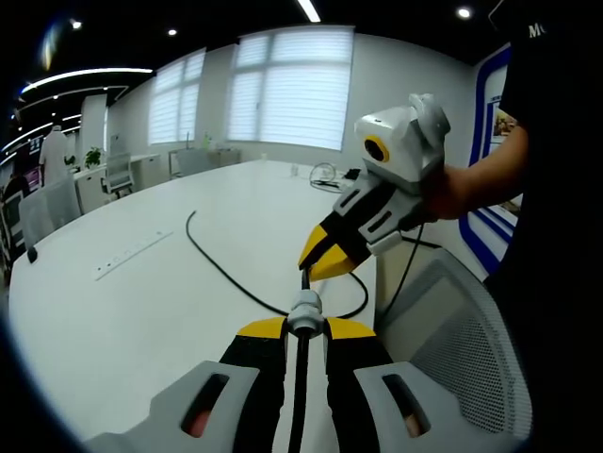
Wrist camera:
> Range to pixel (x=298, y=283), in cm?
approx. 40.3 cm
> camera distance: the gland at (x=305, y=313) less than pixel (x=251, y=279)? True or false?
true
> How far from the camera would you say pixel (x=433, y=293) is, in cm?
approx. 25.7 cm
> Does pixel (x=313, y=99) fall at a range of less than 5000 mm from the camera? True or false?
true
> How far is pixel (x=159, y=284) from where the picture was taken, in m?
approx. 0.322 m
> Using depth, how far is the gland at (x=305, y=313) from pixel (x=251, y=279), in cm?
approx. 31.4 cm
